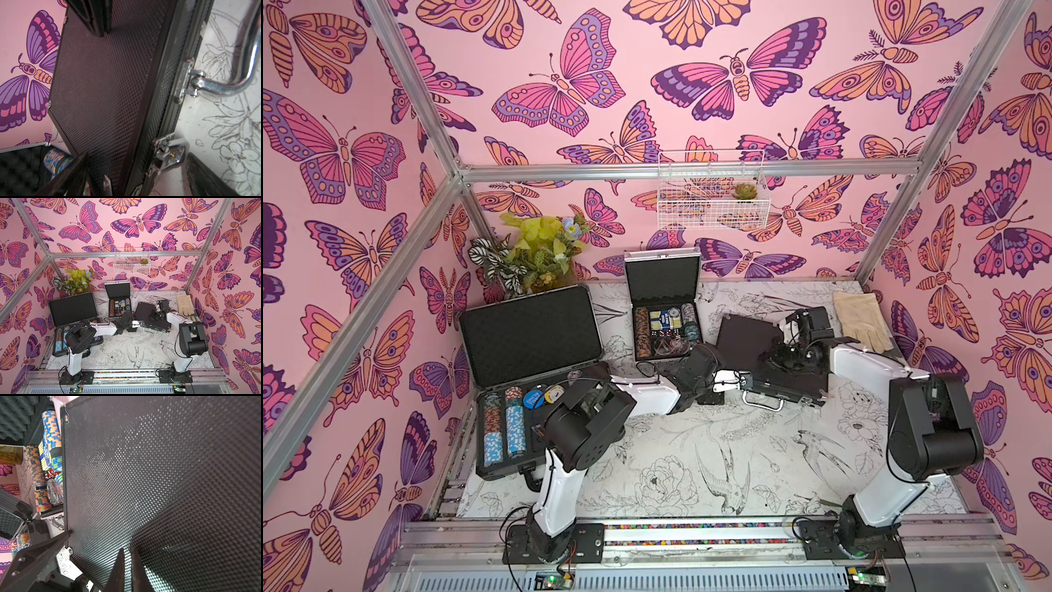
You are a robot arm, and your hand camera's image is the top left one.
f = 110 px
the chrome handle at (x=252, y=50) distance along gripper axis: 2.4 centimeters
in-plane offset from the gripper's centerline to the chrome handle at (x=252, y=50): right 8.5 centimeters; up 7.9 centimeters
